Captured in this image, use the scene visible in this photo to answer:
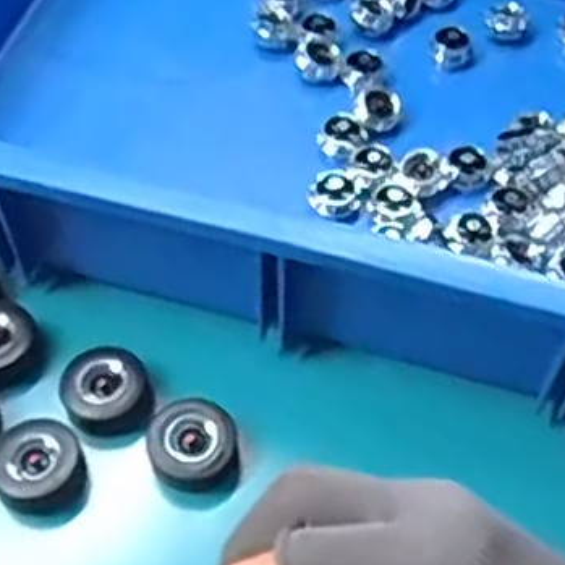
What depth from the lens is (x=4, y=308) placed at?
17.95 inches

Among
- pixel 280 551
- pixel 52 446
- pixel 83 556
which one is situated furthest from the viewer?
pixel 83 556

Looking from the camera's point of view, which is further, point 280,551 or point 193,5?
point 193,5

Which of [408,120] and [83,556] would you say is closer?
[408,120]

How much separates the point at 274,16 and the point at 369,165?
119mm

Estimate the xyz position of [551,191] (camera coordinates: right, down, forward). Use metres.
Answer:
(0.131, -0.044, 0.482)

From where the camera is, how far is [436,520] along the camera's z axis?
1.032 feet

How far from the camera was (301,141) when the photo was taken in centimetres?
54.3

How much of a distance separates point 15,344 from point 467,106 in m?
0.28

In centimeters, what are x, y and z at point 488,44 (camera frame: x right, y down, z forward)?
(11.6, -13.4, 56.4)

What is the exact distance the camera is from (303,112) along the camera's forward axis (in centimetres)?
54.4

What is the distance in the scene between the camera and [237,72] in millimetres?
552

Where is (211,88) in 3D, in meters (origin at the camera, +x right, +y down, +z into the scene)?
(-0.039, -0.106, 0.554)

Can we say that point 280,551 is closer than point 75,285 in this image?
Yes

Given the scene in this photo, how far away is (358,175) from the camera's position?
1.648 feet

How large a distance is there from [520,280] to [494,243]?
10.2 cm

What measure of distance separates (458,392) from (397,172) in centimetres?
11.6

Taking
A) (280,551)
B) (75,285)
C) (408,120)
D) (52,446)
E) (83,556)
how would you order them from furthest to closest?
(83,556) → (408,120) → (75,285) → (52,446) → (280,551)

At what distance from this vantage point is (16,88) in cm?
56.8

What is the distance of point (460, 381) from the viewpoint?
455 millimetres

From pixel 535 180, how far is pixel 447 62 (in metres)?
0.11

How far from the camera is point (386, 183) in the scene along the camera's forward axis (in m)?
0.50
